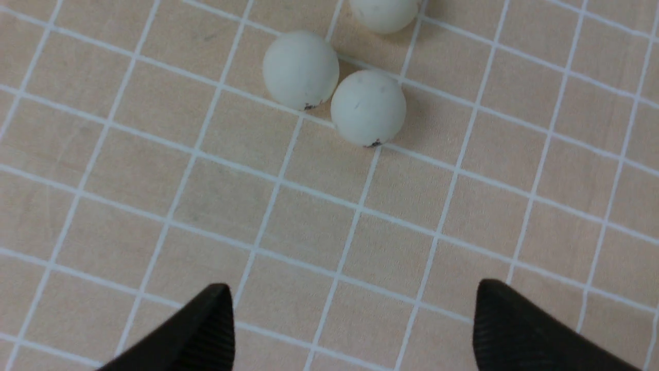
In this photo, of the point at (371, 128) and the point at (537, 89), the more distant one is the point at (537, 89).
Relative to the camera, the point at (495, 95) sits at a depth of 27.9 cm.
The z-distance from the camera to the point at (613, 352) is 27.4 cm.
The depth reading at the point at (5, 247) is 23.8 cm.
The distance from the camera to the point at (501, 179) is 27.5 cm.
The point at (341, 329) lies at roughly 25.6 cm from the camera.
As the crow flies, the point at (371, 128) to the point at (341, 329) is 11.0 cm.
